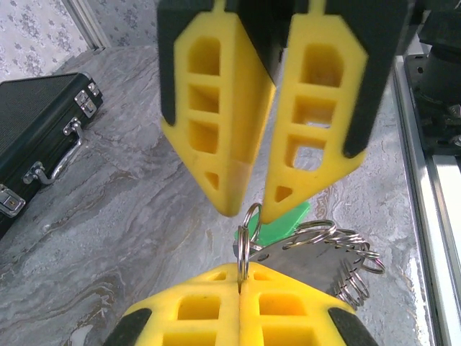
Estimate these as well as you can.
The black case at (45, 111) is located 443mm from the end effector's fingertips.
